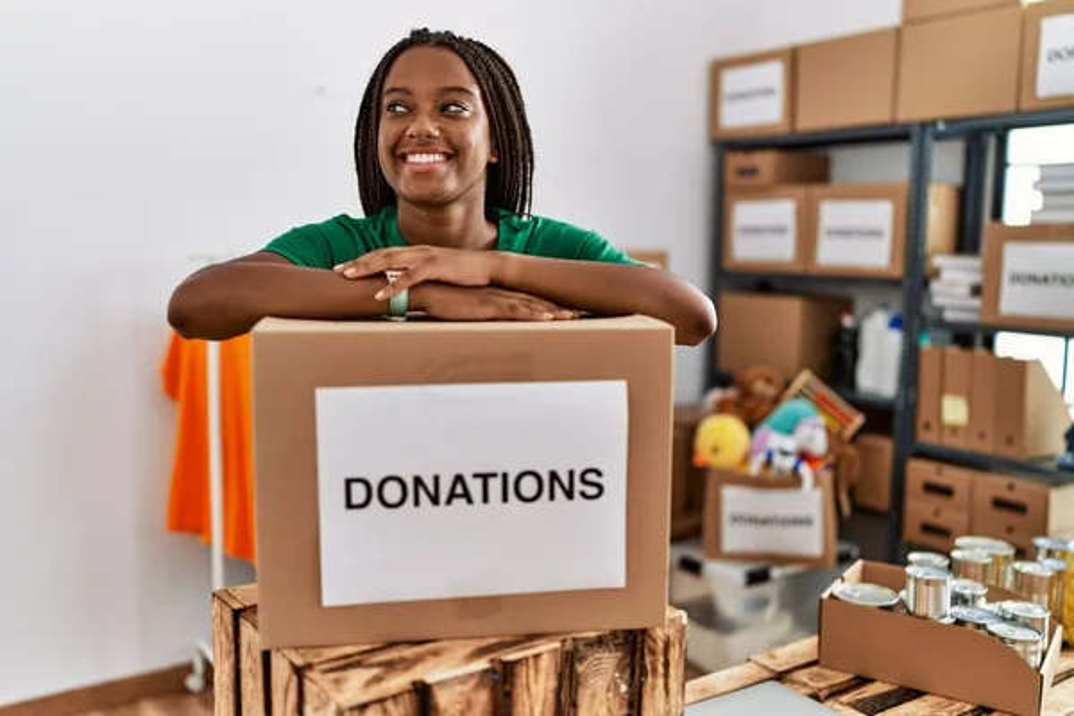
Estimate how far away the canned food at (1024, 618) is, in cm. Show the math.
Opposite edges: (998, 604), (1047, 643)
Real size ≈ 8.3 cm
Size in pixels = √((1047 - 998)² + (643 - 604)²) = 63 px
Focal length ≈ 1000 px
Depth = focal length · real size / size in pixels = 1000 · 8.3 / 63 = 131.7 cm
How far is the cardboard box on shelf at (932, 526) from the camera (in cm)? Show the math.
Opposite edges: (903, 517), (969, 532)
Real size ≈ 20.5 cm
Size in pixels = √((969 - 903)² + (532 - 517)²) = 68 px
Depth = focal length · real size / size in pixels = 1000 · 20.5 / 68 = 301.5 cm
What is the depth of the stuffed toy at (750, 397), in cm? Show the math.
Opposite edges: (705, 407), (785, 381)
Real size ≈ 29.0 cm
Size in pixels = √((785 - 705)² + (407 - 381)²) = 84 px
Depth = focal length · real size / size in pixels = 1000 · 29.0 / 84 = 345.2 cm
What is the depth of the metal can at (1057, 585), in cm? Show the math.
Opposite edges: (1046, 557), (1062, 620)
Real size ≈ 9.9 cm
Size in pixels = √((1062 - 1046)² + (620 - 557)²) = 65 px
Depth = focal length · real size / size in pixels = 1000 · 9.9 / 65 = 152.3 cm
